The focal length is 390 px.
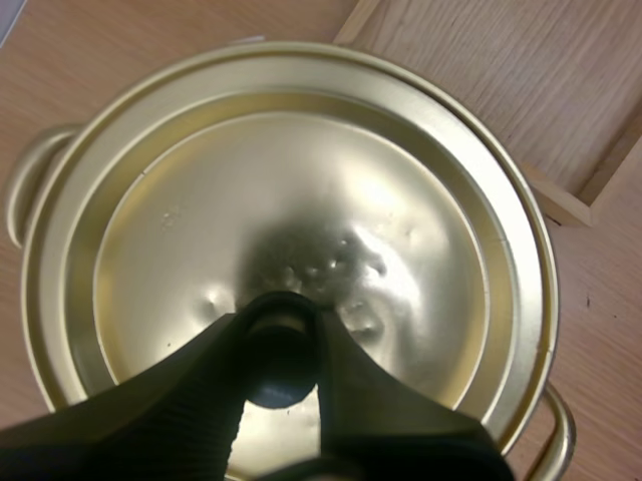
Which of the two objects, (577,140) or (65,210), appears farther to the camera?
(577,140)

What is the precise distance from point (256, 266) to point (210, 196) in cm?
2.8

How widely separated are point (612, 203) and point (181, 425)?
0.247 m

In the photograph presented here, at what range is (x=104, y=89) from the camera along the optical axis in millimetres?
206

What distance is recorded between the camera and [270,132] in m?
0.126

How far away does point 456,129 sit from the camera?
0.119 meters

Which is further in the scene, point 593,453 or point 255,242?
point 593,453

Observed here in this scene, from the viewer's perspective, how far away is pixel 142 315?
13.5cm

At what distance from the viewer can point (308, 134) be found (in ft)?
0.414

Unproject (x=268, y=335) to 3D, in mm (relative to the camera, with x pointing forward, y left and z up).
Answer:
(107, 16, -26)

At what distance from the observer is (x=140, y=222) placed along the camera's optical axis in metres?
0.131

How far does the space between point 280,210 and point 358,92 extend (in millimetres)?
45

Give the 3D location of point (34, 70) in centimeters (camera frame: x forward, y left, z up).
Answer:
(20.4, 15.5, 8.9)

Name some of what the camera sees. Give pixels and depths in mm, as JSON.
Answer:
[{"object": "lid", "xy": [291, 252], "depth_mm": 133}]

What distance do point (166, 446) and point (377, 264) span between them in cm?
8.4

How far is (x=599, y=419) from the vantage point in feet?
0.770

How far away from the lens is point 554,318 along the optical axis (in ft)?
0.412
